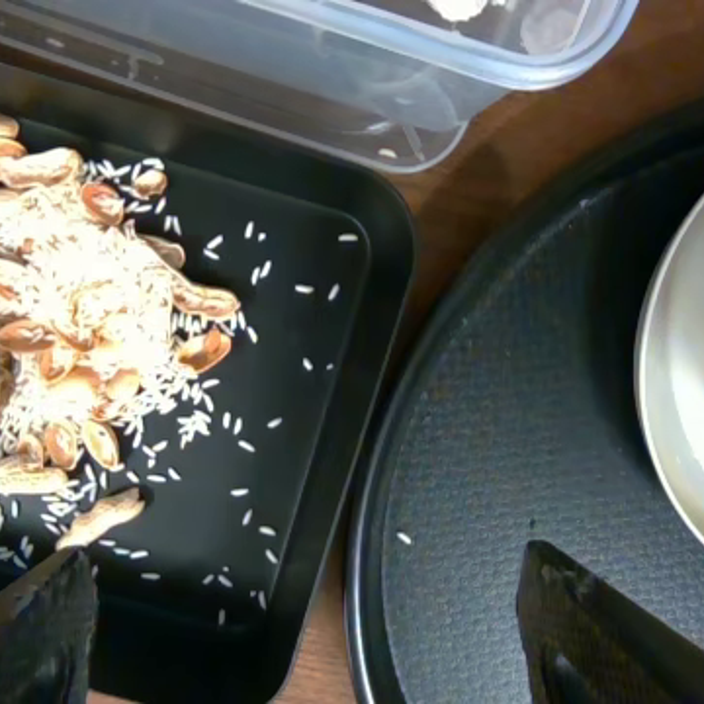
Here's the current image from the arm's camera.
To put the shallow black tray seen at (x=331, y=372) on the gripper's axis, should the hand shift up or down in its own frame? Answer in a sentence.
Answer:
In the end effector's frame, the vertical direction toward the shallow black tray seen at (x=331, y=372) is down.
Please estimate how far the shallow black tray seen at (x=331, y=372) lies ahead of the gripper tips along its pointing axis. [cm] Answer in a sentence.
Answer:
The gripper's remaining advance to be level with the shallow black tray seen at (x=331, y=372) is 13.8 centimetres.
